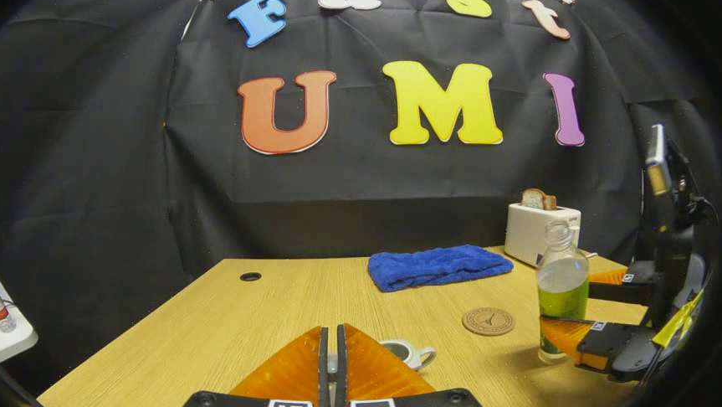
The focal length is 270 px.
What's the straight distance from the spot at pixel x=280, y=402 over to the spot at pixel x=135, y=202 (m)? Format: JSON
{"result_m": 0.798}
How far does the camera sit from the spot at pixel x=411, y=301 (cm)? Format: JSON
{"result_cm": 45.7}
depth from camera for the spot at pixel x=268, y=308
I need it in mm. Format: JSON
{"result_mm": 429}
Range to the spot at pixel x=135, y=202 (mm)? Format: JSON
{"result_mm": 564}
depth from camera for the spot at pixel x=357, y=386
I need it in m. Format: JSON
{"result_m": 0.081}
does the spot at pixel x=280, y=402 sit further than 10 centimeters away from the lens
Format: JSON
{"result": false}
